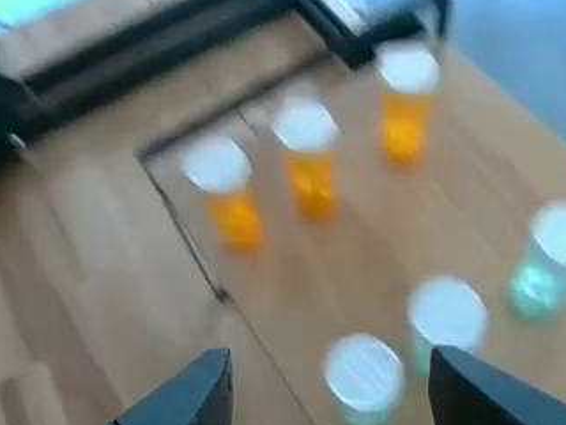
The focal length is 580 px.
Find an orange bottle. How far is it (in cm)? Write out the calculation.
Position in the image: (303, 121)
Endpoints: (288, 165), (335, 150)
Size in the image = √((335 − 288)² + (165 − 150)²) = 49 px
Real size ≈ 2.2 cm
Depth = focal length × real size / size in the image = 580 × 2.2 / 49 = 26.0 cm
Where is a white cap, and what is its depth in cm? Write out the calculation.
Position in the image: (363, 362)
Endpoints: (326, 372), (402, 372)
Size in the image = 402 − 326 = 76 px
Real size ≈ 2.7 cm
Depth = focal length × real size / size in the image = 580 × 2.7 / 76 = 20.6 cm
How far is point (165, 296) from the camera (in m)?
0.463
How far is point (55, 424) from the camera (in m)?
0.426
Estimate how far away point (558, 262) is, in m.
0.215
